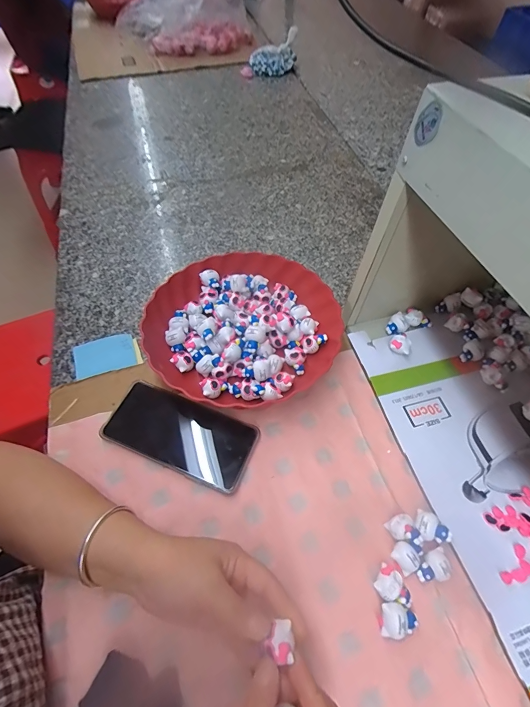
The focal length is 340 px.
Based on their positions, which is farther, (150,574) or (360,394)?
(360,394)

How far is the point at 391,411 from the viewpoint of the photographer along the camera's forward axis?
396mm

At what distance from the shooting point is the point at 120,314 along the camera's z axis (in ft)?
1.58

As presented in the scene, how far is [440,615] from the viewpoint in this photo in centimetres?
30.7

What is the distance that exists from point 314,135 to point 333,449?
690 millimetres

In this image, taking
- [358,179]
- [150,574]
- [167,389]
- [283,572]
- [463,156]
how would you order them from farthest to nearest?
[358,179]
[167,389]
[283,572]
[150,574]
[463,156]

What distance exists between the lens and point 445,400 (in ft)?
1.34

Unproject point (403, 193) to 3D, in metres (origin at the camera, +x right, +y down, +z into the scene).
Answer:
(0.119, -0.138, 0.293)

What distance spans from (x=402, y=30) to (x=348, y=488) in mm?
1886

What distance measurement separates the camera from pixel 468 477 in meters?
0.36

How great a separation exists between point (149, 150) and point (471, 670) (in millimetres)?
868

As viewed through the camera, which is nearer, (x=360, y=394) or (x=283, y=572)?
(x=283, y=572)

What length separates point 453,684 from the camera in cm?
28.4

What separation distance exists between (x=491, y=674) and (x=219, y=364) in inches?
14.80

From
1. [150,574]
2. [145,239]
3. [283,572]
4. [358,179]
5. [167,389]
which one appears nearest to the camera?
[150,574]

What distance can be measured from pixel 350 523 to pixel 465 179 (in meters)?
0.32

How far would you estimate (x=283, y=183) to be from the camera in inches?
25.74

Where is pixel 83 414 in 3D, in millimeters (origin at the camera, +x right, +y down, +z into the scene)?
(-211, 71, 396)

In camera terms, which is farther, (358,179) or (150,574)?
(358,179)

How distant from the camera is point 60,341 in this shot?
17.75 inches

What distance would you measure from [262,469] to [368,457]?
0.12 meters

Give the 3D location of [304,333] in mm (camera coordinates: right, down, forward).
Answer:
(51, -26, 441)

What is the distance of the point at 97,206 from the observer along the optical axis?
1.959ft
